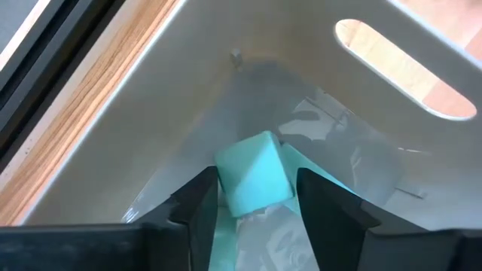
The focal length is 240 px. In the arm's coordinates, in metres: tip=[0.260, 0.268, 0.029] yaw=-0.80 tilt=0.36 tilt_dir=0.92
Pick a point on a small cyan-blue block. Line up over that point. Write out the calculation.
Small cyan-blue block: at (253, 178)
Spot straight below the gripper: (265, 180)
Gap right in the image: about -0.005 m
Gap up in the image: about 0.001 m
Image right, in the arm's axes = (cos(yaw), sin(yaw)) = (cos(-0.80), sin(-0.80)) = (0.697, -0.717)
Image up, in the arm's axes = (-sin(yaw), cos(yaw)) = (0.717, 0.697)
Move = gap right * image right + gap up * image up = -0.005 * (0.697, -0.717) + 0.001 * (0.717, 0.697) = (-0.003, 0.004) m
Target = tip + move = (0.260, 0.268) + (-0.003, 0.004) = (0.257, 0.272) m
Length of the move = sqrt((-0.003)^2 + 0.004^2) = 0.005 m
Lined up to begin with (within 0.02 m)? 0.005 < 0.02, so yes
